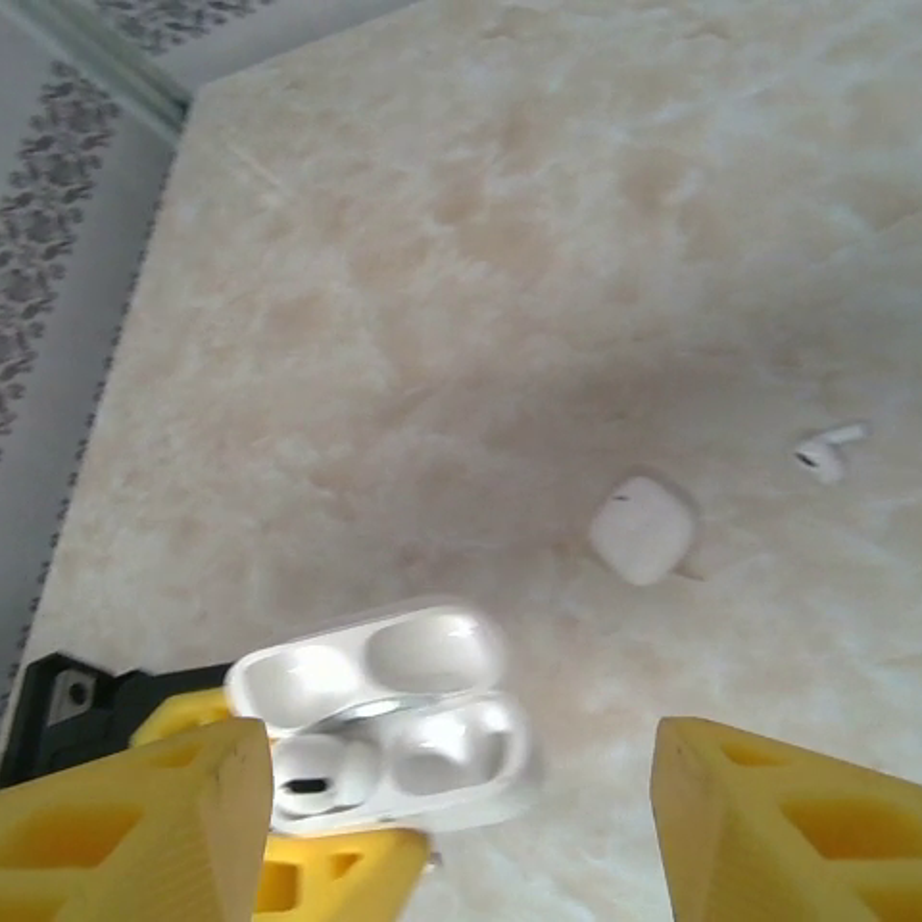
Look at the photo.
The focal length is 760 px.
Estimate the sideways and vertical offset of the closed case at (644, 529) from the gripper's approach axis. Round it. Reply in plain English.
Shift 9cm right and 10cm down.
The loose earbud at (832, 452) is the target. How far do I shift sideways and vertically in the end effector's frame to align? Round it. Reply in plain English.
It's 17cm right and 7cm down.
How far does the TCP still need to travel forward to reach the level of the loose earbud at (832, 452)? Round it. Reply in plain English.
Estimated 24cm.
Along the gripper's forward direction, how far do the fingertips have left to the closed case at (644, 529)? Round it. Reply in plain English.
Roughly 23cm ahead of the tips.
